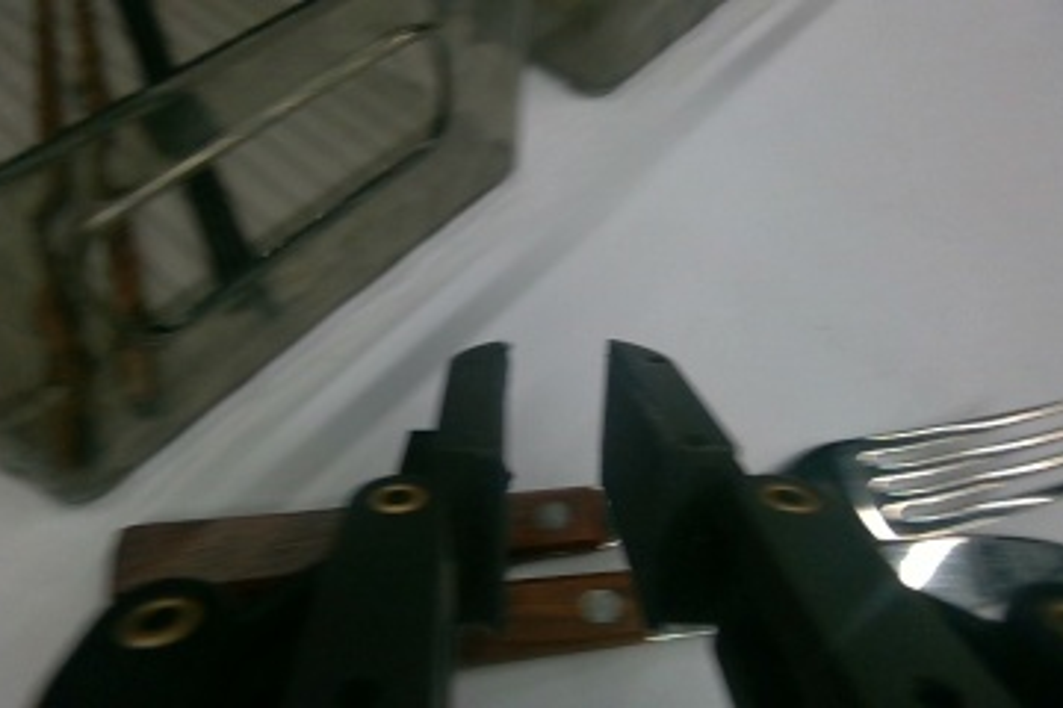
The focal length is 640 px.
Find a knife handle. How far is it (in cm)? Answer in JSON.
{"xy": [574, 612], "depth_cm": 12.4}
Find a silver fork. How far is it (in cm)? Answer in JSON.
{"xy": [928, 479], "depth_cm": 14.9}
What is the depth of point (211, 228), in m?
0.120
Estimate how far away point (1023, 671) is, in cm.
5.5
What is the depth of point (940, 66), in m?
0.226
